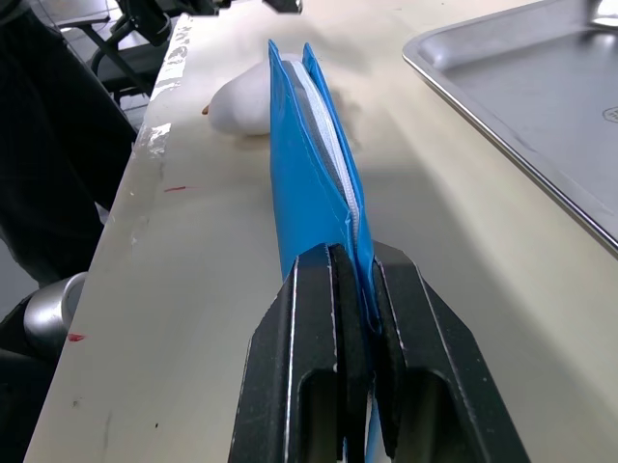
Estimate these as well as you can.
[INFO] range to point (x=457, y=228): 181 millimeters
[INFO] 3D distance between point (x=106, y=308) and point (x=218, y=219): 74 millimeters
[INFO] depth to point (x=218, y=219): 223 millimeters
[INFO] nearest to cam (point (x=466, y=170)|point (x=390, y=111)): Point (x=466, y=170)
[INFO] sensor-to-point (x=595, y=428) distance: 115 millimeters
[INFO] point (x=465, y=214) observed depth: 187 millimeters
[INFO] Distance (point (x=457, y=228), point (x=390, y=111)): 123 millimeters
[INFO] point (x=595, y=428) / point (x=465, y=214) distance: 99 millimeters
